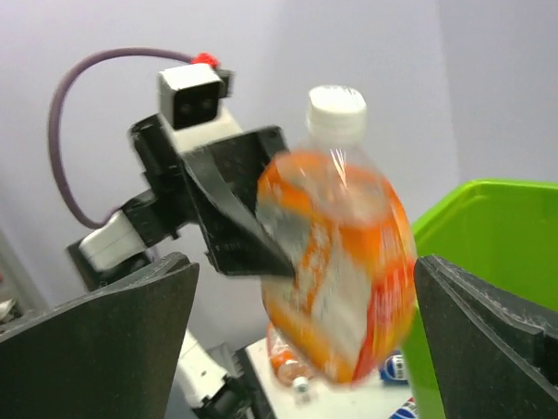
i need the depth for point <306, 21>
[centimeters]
82.5 centimetres
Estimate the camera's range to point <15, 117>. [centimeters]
71.7 centimetres
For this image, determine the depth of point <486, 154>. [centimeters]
95.7 centimetres
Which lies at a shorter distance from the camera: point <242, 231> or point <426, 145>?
Point <242, 231>
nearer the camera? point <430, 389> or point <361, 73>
Point <430, 389>
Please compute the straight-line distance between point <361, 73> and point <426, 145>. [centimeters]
27.0 centimetres
